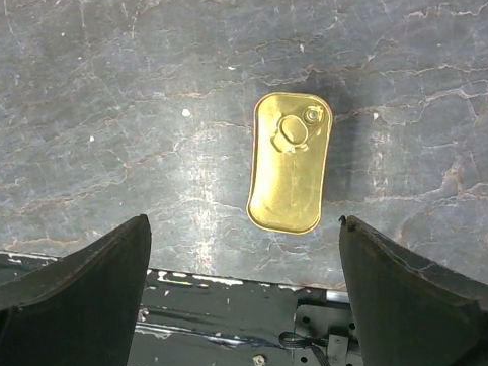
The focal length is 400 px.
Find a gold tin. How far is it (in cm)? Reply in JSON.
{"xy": [292, 120], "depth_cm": 27.8}
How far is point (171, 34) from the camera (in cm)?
33.4
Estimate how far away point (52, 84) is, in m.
0.369
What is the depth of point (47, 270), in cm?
9.4
